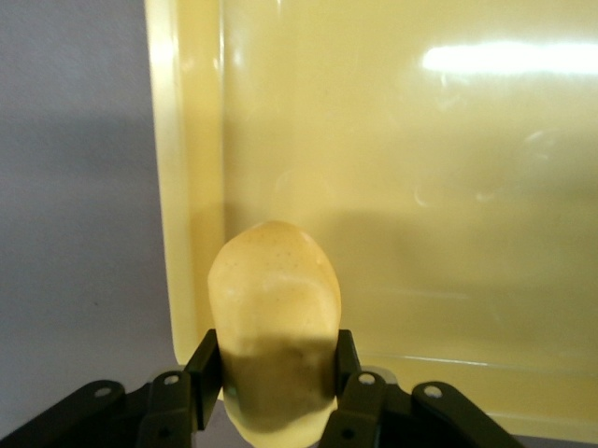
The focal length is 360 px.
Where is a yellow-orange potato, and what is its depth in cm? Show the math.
Pixel: (274, 309)
Edge pixels: (219, 344), (338, 327)
Size in pixels = √((338 − 219)² + (344 − 327)²) = 120 px
True size ≈ 4.7 cm
Depth = focal length × true size ÷ size in pixels = 360 × 4.7 ÷ 120 = 14.1 cm
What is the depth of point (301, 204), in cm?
21.6
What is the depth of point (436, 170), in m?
0.202
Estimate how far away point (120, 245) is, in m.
0.236
